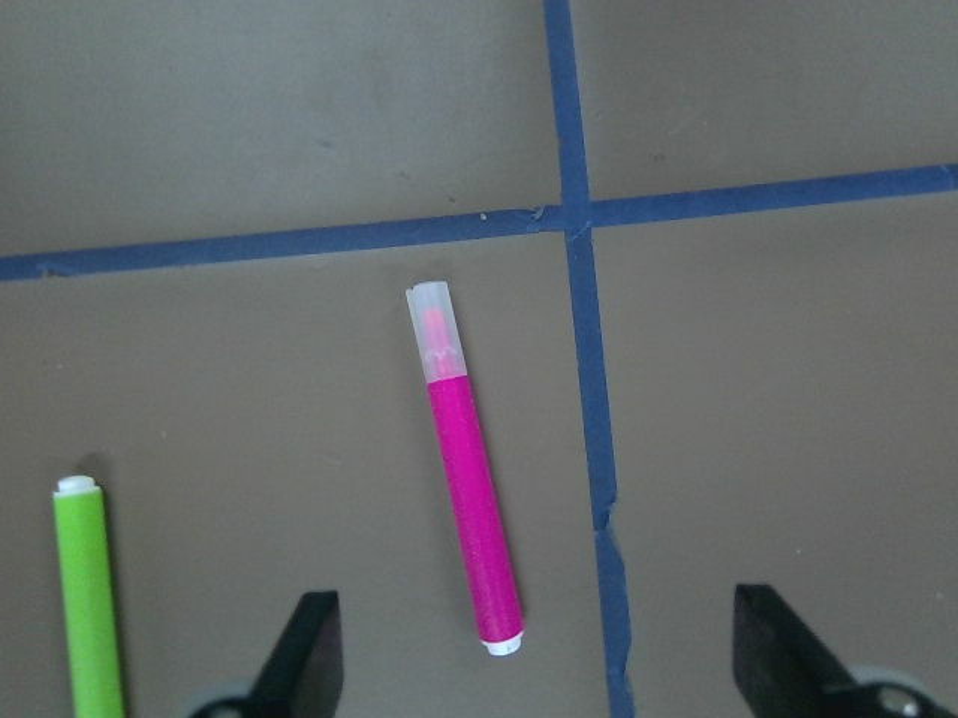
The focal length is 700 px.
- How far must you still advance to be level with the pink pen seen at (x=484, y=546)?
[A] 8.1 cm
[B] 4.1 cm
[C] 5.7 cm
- [A] 8.1 cm
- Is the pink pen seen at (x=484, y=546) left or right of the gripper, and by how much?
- left: 1.1 cm
